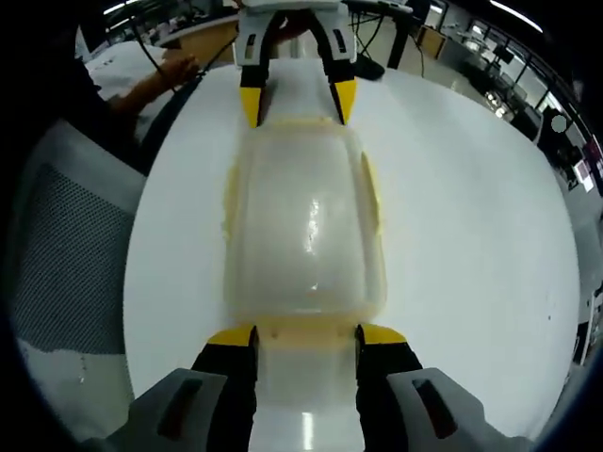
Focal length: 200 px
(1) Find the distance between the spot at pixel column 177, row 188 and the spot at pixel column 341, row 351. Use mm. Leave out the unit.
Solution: 195
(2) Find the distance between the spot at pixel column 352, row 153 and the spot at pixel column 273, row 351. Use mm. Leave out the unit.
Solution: 179
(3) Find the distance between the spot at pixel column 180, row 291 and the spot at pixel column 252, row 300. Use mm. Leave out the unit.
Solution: 60
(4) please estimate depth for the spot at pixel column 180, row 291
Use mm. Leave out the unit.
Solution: 128
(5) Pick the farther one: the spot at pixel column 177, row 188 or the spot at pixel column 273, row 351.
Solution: spot at pixel column 177, row 188
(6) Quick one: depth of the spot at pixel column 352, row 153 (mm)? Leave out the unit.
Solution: 174
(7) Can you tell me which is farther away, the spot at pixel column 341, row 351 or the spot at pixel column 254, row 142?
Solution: spot at pixel column 254, row 142
